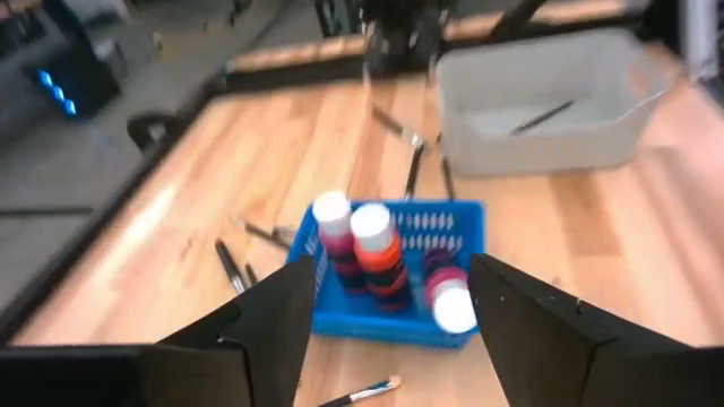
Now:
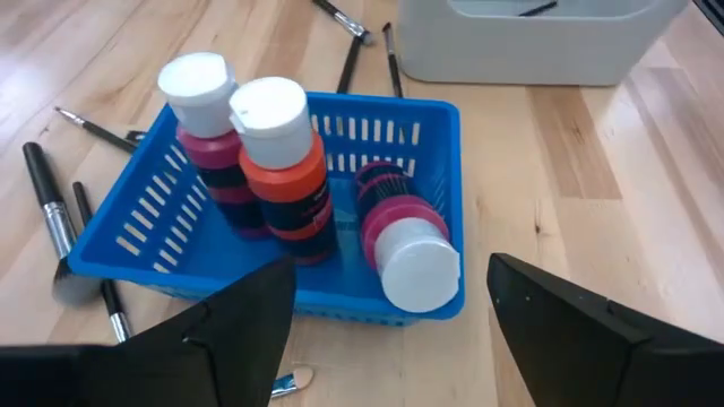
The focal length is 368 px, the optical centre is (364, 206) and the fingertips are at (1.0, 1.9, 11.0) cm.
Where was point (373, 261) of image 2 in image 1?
[431, 304]
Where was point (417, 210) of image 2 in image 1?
[455, 274]
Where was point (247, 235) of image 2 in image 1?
[353, 293]
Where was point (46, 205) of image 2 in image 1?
[232, 277]
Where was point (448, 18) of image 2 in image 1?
[474, 141]
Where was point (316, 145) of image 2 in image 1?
[395, 237]
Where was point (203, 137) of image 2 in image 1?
[334, 238]
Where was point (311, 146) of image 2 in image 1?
[393, 238]
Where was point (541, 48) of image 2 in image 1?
[550, 149]
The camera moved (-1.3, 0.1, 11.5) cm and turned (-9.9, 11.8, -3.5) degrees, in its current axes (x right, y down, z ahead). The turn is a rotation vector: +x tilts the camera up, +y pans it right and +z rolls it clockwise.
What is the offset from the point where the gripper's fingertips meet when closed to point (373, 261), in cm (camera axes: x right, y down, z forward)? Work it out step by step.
Same point in image 1: (431, 304)
Lens distortion: small
Without the rotation = (431, 304) rotated by (9.9, -11.8, 3.5) degrees = (350, 239)
Disparity in x = 350 − 373 = -23 px
Pixels from centre = 350 − 364 = -14 px
Depth = (focal length × move right − pixels from centre × move ahead) / disparity = (368 × (-1.3) − (-14) × 11.5) / (-23) = (-478.4 − (-161)) / (-23) = -317.4 / (-23) = 13.8 cm
Right of the camera = (x − centre x) × depth / focal length = (373 − 364) × 13.8 / 368 = 0.3 cm
Down from the camera = (y − centre y) × depth / focal length = (261 − 206) × 13.8 / 368 = 2.1 cm
From the fingertips = (right, down, depth) − fingertips = (0.3, 2.1, 13.8) − (1.0, 1.9, 11.0) = (-0.7, 0.2, 2.8) cm
Would closing now pinch that exact spot? no
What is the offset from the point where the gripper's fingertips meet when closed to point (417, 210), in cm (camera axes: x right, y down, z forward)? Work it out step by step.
Same point in image 1: (455, 274)
Lens distortion: small
Without the rotation = (455, 274) rotated by (9.9, -11.8, 3.5) degrees = (374, 211)
Disparity in x = 374 − 417 = -43 px
Pixels from centre = 374 − 364 = 10 px
Depth = (focal length × move right − pixels from centre × move ahead) / disparity = (368 × (-1.3) − 10 × 11.5) / (-43) = (-478.4 − 115) / (-43) = -593.4 / (-43) = 13.8 cm
Right of the camera = (x − centre x) × depth / focal length = (417 − 364) × 13.8 / 368 = 2.0 cm
Down from the camera = (y − centre y) × depth / focal length = (210 − 206) × 13.8 / 368 = 0.1 cm
From the fingertips = (right, down, depth) − fingertips = (2.0, 0.1, 13.8) − (1.0, 1.9, 11.0) = (1.0, -1.8, 2.8) cm
Would closing now pinch that exact spot? no
